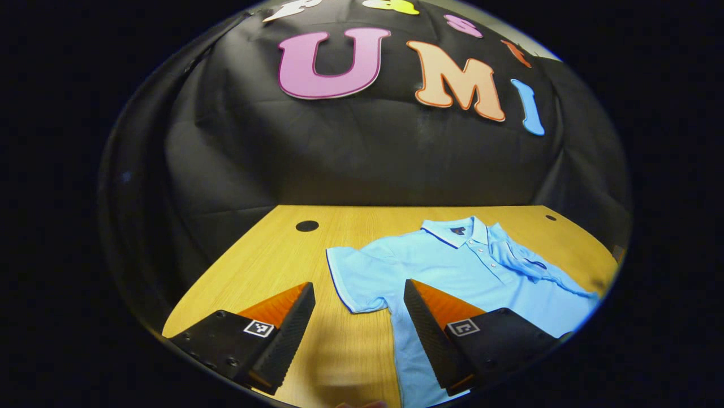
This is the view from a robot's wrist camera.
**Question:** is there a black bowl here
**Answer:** No.

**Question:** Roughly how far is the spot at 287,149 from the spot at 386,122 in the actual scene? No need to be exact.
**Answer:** ~27 centimetres.

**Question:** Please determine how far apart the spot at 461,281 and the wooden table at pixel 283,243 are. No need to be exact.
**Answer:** ~32 centimetres.

